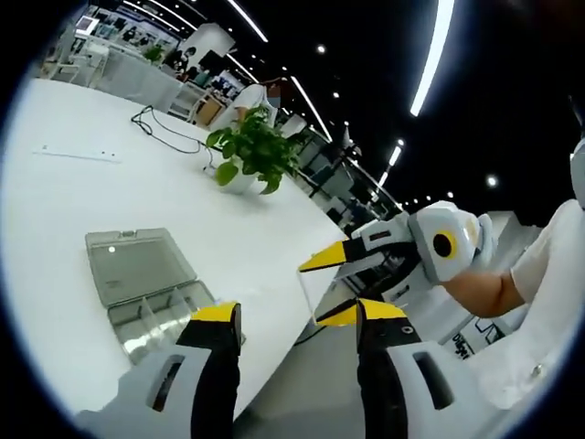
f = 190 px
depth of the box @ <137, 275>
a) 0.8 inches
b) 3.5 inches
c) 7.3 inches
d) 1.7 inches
c) 7.3 inches
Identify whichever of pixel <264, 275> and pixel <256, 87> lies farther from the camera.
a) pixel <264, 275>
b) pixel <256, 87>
b) pixel <256, 87>
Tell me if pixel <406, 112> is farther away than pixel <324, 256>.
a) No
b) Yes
b) Yes
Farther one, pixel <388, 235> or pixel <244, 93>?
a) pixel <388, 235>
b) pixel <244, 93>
b) pixel <244, 93>
